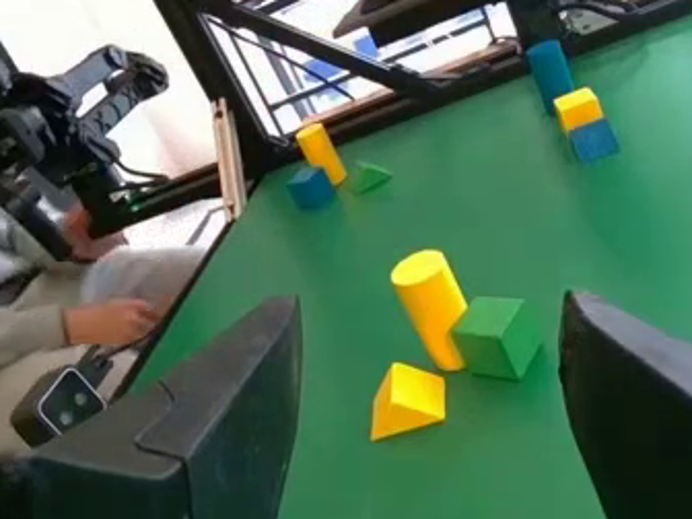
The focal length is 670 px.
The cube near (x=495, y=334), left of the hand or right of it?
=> For alignment with the cube near (x=495, y=334), the direction of travel is right.
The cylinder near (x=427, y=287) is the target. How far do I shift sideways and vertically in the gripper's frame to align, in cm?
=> To line the gripper up with the cylinder near (x=427, y=287) in its own frame, it should move 1.6 centimetres right and 10.4 centimetres down.
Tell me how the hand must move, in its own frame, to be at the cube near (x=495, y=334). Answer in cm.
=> In gripper coordinates, the offset from the fingertips to the cube near (x=495, y=334) is 4.8 centimetres right, 11.8 centimetres down and 18.7 centimetres forward.
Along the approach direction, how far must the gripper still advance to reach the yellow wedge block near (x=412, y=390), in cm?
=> Moving straight along its axis, the tool tip reaches the level of the yellow wedge block near (x=412, y=390) after 18.9 centimetres.
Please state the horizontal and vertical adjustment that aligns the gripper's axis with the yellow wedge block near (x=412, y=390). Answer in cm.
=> The in-plane displacement from the gripper axis to the yellow wedge block near (x=412, y=390) amounts to 0.9 centimetres right and 15.2 centimetres down.
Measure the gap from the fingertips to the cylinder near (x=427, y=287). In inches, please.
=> The gap between the jaw tips and the cylinder near (x=427, y=287) is about 9.2 inches.
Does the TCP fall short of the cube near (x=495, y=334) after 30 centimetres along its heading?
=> no
